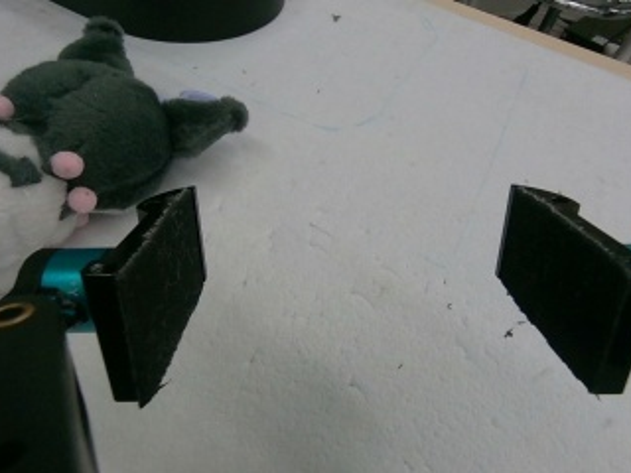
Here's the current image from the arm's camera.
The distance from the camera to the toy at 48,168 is 14.8 centimeters.
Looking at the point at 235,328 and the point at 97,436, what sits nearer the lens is the point at 97,436.
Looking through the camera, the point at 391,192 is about 21.7 centimeters away.
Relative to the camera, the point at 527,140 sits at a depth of 25.6 centimeters.
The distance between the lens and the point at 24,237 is 14.6 centimeters.
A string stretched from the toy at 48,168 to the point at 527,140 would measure 24.7 centimeters.
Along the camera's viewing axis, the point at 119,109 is 16.3 centimeters out.
